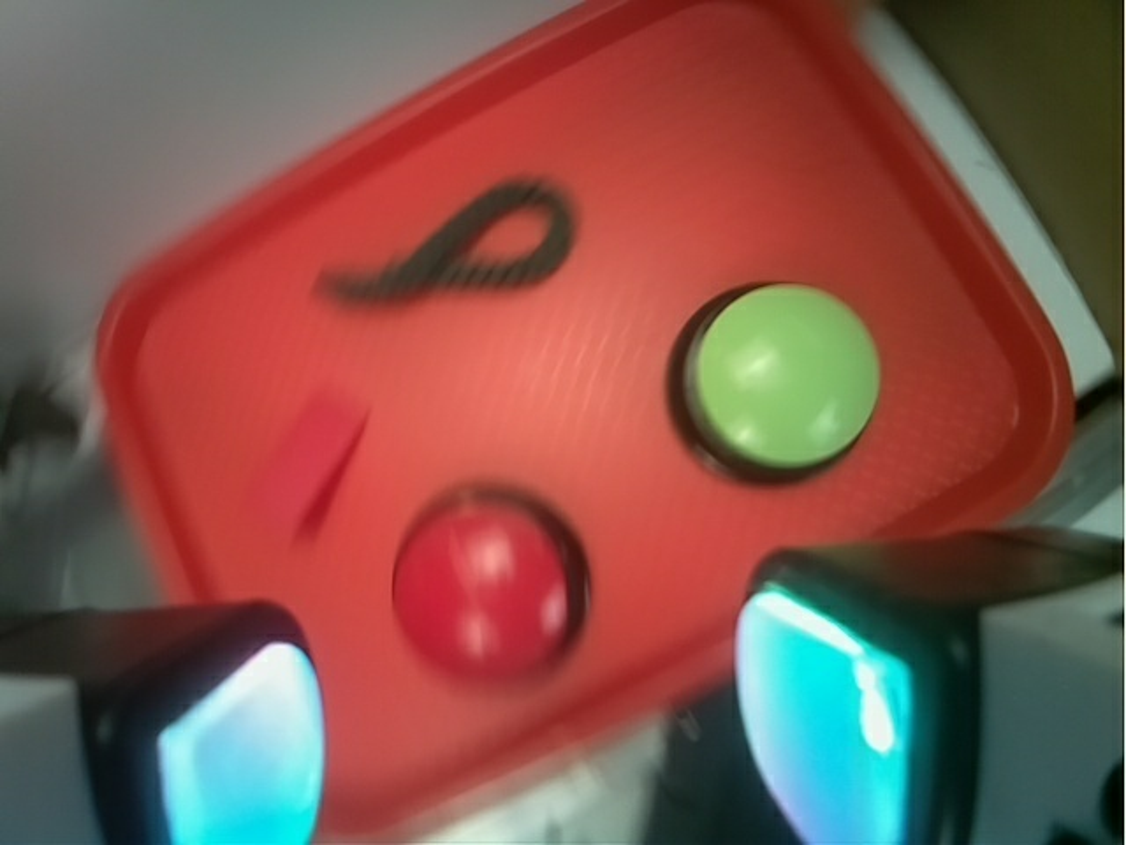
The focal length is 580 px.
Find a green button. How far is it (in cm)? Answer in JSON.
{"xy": [783, 368], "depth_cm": 23.0}
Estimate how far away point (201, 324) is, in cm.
29.6
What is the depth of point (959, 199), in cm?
25.0
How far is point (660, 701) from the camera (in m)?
0.243
